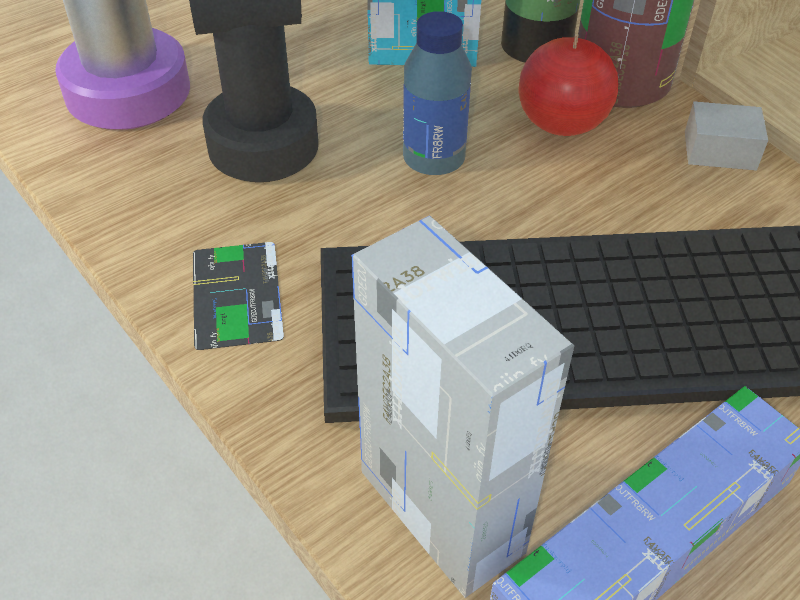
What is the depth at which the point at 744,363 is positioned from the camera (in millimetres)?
533

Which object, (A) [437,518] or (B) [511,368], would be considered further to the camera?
(A) [437,518]

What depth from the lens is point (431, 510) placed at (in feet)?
1.43

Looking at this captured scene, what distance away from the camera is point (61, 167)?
26.43 inches

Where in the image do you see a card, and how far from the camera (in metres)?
[236,296], 0.587 metres

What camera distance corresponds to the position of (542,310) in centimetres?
55.9

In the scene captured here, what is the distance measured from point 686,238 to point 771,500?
0.18m

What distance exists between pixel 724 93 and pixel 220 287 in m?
0.41

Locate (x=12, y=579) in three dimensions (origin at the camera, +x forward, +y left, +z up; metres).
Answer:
(1.386, 0.580, -0.419)

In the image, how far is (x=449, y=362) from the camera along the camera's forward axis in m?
0.35

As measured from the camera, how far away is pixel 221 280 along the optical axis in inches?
23.47

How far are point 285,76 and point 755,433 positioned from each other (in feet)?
1.23

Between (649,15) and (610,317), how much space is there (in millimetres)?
240

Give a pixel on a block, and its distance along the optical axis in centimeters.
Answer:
(725,136), 65.5 centimeters

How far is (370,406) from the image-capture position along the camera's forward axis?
1.449ft

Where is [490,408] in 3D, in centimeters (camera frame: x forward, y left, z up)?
(33.5, -3.3, -3.9)

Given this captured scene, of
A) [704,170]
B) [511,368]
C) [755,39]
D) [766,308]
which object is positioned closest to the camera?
[511,368]

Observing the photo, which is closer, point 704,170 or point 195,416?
point 195,416

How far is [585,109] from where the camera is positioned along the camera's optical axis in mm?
657
